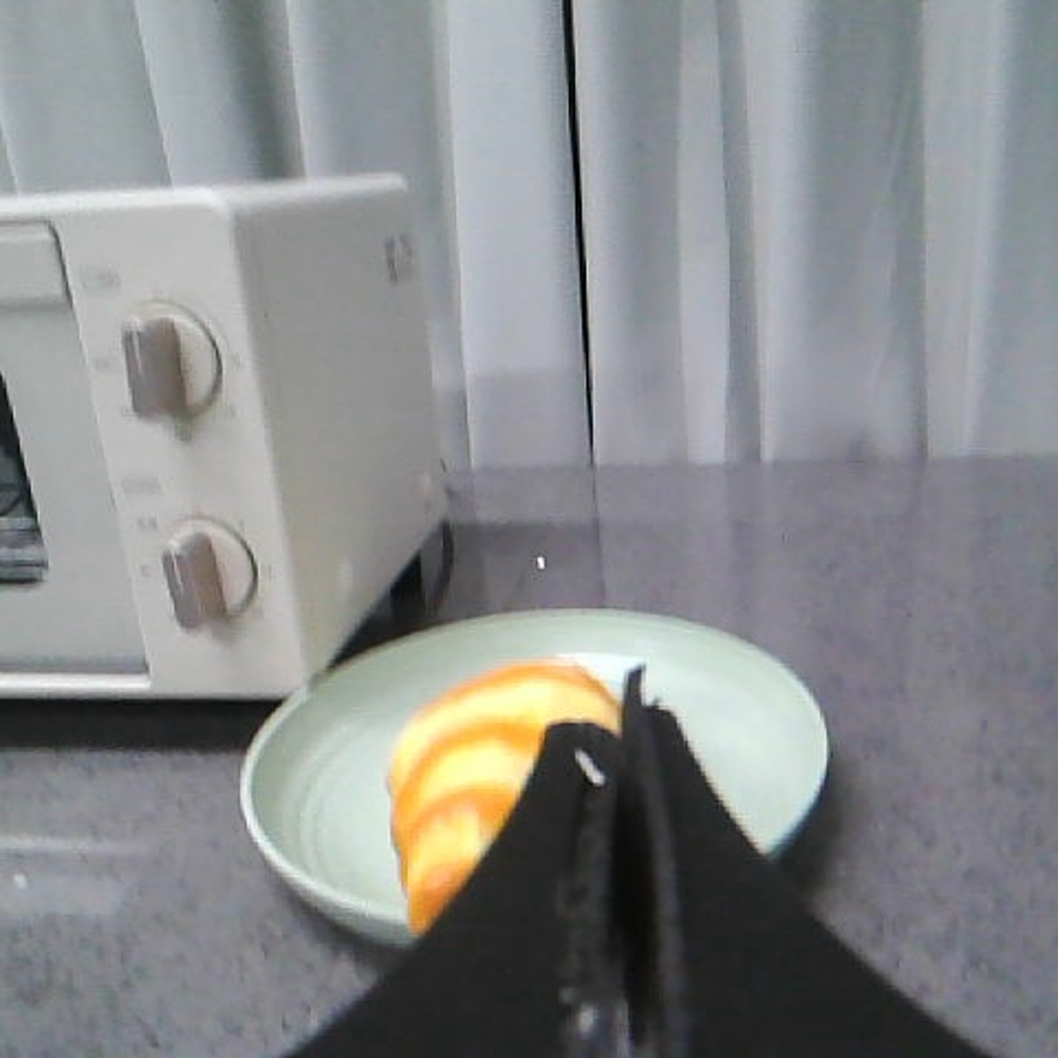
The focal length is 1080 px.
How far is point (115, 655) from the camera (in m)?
0.418
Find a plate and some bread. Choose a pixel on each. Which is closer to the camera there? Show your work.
Plate: pixel (754, 726), depth ≈ 39.7 cm
Bread: pixel (463, 754), depth ≈ 30.2 cm
Compare the depths: 30.2 < 39.7
Answer: bread
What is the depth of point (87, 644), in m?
0.417
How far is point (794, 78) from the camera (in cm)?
67.2
